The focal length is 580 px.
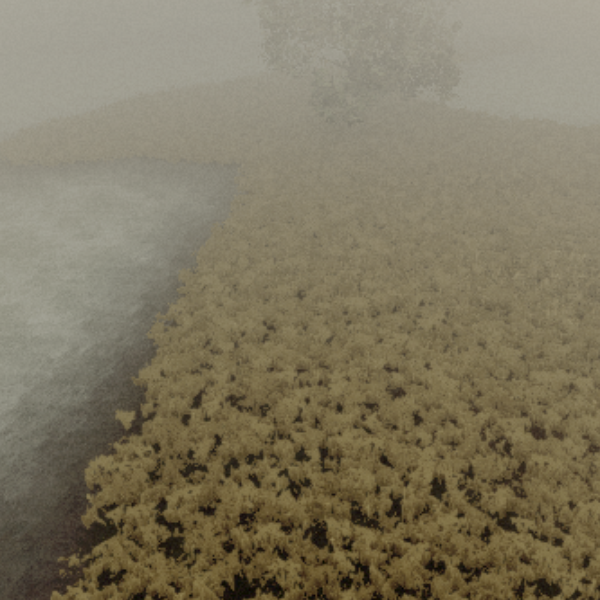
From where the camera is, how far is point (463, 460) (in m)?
13.8

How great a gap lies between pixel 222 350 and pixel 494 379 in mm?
7415

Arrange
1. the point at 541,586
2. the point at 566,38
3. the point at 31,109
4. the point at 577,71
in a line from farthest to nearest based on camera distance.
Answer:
the point at 566,38 > the point at 577,71 > the point at 31,109 > the point at 541,586

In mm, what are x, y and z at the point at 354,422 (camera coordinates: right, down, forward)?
(1244, 2803, 14773)

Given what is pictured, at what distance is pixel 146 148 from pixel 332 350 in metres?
22.0

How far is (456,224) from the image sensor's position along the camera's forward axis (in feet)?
76.5

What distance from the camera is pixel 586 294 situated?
19496mm

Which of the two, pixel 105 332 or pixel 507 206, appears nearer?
pixel 105 332

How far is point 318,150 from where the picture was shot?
107 ft

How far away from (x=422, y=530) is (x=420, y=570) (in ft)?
2.24

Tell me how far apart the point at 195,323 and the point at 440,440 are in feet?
25.0

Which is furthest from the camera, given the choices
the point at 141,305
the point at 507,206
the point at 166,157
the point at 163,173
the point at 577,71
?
the point at 577,71

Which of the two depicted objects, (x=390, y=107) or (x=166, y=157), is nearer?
(x=166, y=157)

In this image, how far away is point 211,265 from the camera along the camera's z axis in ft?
70.4

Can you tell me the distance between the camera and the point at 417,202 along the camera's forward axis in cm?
2616

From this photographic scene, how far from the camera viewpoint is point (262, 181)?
29.1 meters

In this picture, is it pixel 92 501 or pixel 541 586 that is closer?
pixel 541 586

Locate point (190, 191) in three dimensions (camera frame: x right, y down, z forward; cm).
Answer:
(-566, -565, 2868)

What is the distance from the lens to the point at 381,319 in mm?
17878

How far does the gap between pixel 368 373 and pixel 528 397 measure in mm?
3981

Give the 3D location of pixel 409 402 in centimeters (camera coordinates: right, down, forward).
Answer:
(263, 236, 1502)

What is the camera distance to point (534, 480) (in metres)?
13.5
